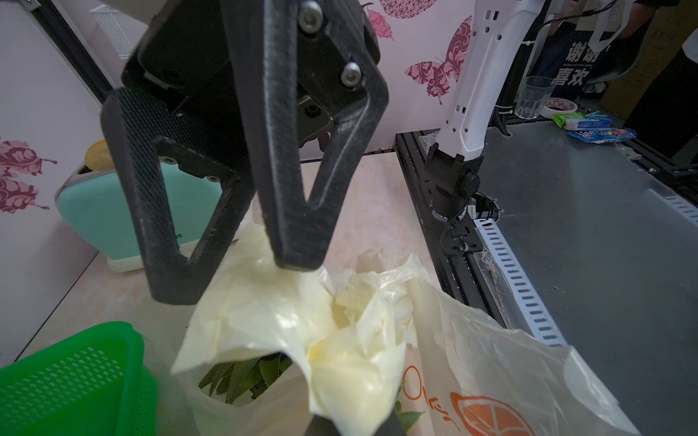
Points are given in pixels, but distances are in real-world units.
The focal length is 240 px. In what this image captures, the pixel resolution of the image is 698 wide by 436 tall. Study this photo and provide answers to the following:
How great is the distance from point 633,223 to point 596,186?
99mm

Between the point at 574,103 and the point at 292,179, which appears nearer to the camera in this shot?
the point at 292,179

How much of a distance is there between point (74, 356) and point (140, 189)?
1.317 ft

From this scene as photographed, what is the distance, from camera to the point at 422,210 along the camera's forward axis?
0.521m

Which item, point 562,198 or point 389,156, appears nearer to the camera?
point 562,198

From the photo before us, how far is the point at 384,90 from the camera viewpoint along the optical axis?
88mm

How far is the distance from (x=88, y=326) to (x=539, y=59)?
3.921ft

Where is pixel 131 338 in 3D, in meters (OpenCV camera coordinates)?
(-0.273, 0.151, 0.301)

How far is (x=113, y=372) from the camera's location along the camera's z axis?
0.337 meters

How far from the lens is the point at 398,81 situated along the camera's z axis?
2.102 ft

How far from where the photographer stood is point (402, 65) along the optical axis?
615 mm

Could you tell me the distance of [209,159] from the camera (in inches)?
4.31

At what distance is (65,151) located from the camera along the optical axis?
527 mm

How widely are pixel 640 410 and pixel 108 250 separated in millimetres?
812

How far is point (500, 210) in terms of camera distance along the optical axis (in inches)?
19.52

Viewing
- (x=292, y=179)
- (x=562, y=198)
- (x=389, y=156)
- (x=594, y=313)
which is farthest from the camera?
(x=389, y=156)

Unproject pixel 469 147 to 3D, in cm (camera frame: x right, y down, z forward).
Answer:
(17.4, -8.5, 36.1)

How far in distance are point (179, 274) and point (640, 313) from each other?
1.811ft

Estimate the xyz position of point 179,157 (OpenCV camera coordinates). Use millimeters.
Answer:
(-73, -21, 103)

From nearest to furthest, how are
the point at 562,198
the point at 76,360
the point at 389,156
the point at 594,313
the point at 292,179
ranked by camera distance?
1. the point at 292,179
2. the point at 76,360
3. the point at 594,313
4. the point at 562,198
5. the point at 389,156

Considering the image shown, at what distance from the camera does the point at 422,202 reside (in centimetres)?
53.5

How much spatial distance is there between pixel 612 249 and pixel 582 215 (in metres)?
0.074

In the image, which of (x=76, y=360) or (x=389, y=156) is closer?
(x=76, y=360)
